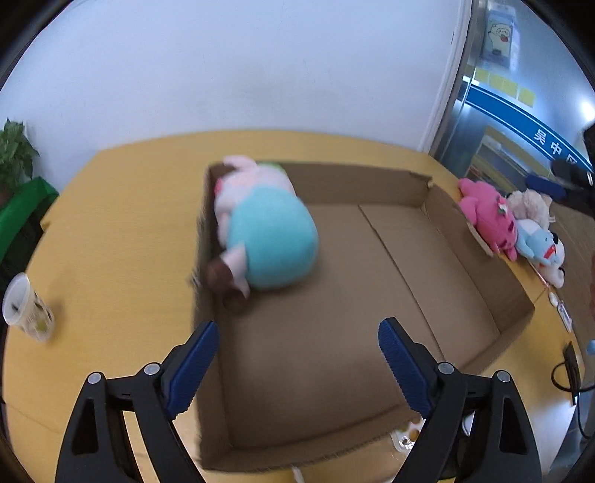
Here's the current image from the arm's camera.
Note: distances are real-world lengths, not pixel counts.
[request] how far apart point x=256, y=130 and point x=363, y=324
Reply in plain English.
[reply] A straight line from point x=256, y=130 to point x=363, y=324 would be 68 centimeters long.
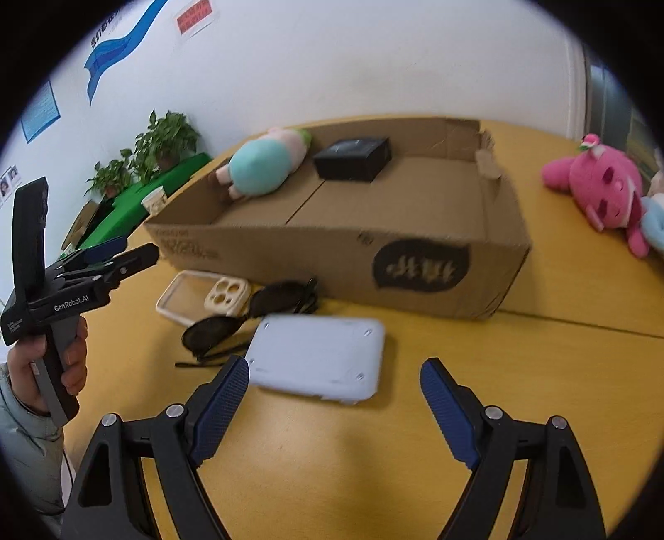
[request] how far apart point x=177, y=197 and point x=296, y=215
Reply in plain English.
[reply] A straight line from point x=177, y=197 to point x=296, y=215 would be 20 centimeters long.
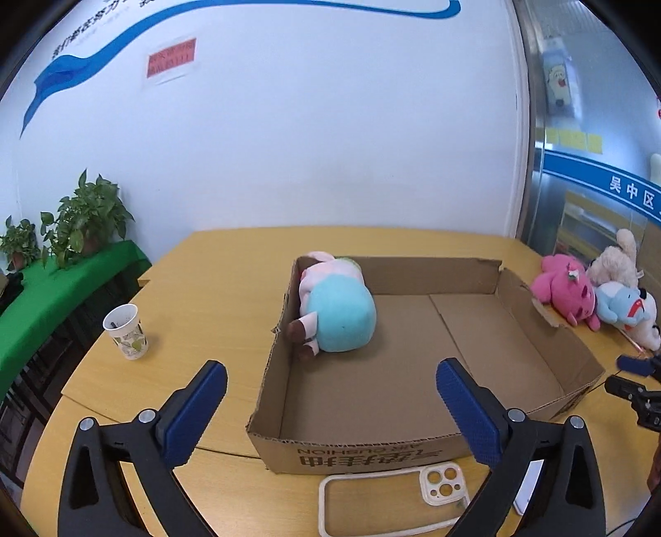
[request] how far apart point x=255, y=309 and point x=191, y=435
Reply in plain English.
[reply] A straight line from point x=255, y=309 to point x=191, y=435 would be 40 centimeters long.
